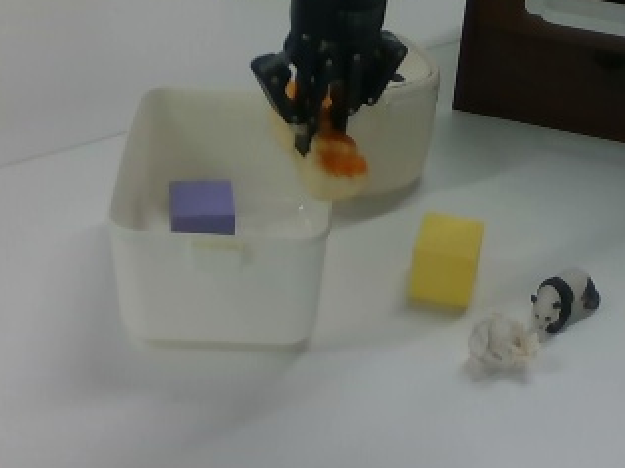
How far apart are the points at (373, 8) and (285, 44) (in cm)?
7.9
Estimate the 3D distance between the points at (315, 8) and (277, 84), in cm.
7.2
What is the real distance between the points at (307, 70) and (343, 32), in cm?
5.4
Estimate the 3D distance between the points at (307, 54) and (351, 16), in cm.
5.5
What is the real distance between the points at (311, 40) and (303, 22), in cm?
2.0
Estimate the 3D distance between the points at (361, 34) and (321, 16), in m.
0.034
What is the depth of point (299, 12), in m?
0.920
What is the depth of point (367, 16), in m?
0.916
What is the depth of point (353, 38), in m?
0.922
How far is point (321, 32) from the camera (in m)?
0.917
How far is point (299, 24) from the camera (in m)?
0.925
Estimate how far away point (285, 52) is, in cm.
94.0
